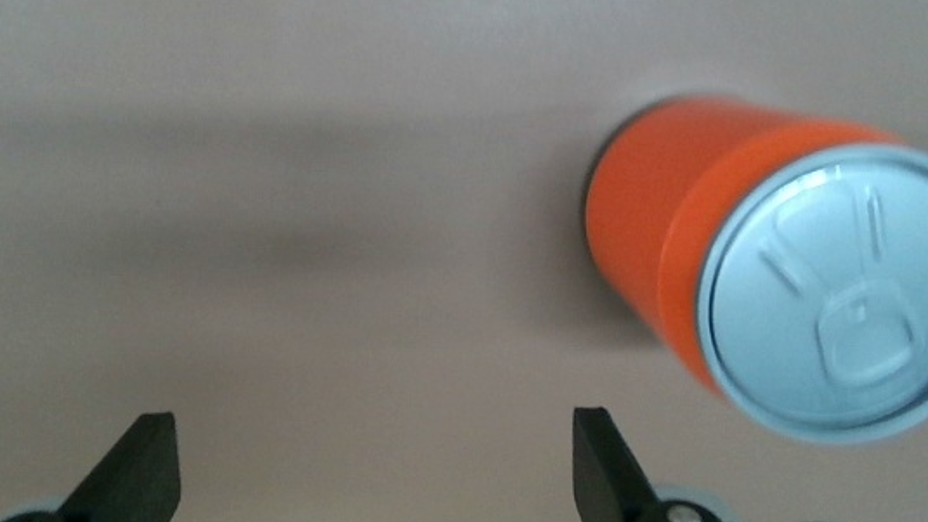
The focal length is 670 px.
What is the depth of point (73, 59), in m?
0.52
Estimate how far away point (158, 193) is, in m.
0.55
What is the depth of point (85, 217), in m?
0.55
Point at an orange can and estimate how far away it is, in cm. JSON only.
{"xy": [791, 248], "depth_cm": 34.9}
